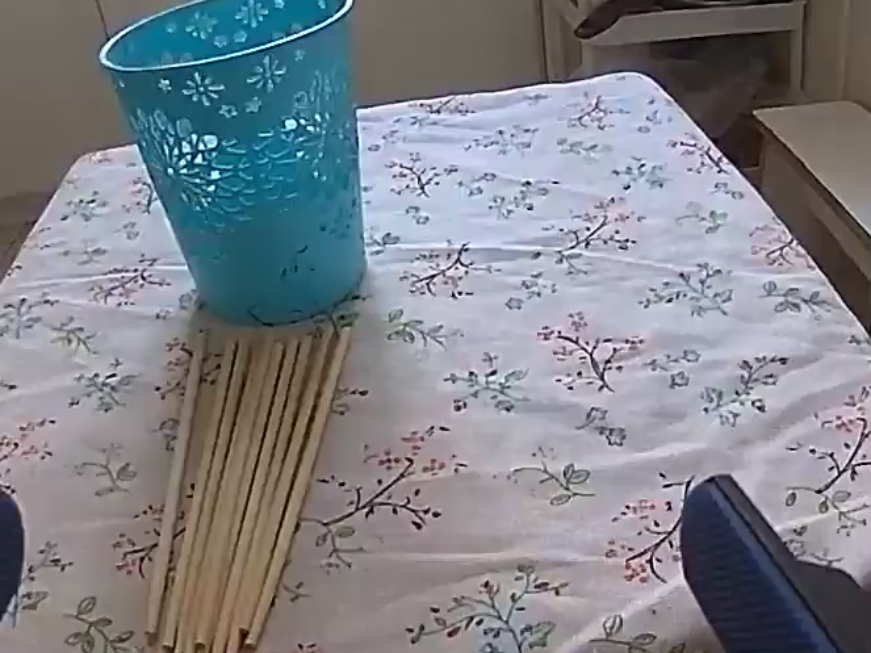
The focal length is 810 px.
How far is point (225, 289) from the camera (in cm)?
42.9
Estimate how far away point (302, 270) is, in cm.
42.5
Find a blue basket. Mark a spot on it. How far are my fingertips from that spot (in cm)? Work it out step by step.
Where the fingertips would meet: pixel (359, 489), depth ~ 12.9 cm
Blue basket: pixel (231, 87), depth ~ 35.5 cm
Forward = object depth - fingertip depth = 35.5 - 12.9 = 22.6 cm
Right of the fingertips ~ -5.5 cm
Down from the fingertips ~ -11.7 cm
Distance = sqrt(forward**2 + right**2 + down**2) = sqrt(22.6**2 + (-5.5)**2 + (-11.7)**2) = 26.0 cm
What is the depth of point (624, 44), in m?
1.068
